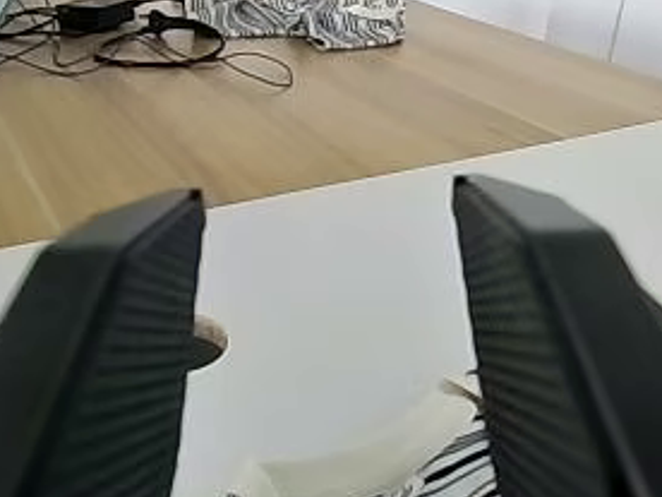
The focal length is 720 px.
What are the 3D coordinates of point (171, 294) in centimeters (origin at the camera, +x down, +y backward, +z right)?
(0.5, -8.5, -1.9)

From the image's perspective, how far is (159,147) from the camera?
0.59 m

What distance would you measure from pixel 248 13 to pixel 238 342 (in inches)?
28.28

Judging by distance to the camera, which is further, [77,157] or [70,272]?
[77,157]

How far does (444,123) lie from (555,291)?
681 mm

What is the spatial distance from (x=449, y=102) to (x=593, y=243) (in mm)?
766

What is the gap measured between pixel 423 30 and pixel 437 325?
854 mm

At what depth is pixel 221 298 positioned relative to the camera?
1.373ft

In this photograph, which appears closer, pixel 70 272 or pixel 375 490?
pixel 70 272

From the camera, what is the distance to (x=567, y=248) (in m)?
0.07

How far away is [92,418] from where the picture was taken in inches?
2.54

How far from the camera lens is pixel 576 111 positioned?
2.800 ft

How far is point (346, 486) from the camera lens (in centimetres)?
31.3

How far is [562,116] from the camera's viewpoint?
829 mm

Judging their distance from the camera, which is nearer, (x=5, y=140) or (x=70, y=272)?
(x=70, y=272)

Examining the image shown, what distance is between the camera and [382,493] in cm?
31.1

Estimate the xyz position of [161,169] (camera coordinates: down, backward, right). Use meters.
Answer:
(-0.062, -0.554, -0.132)
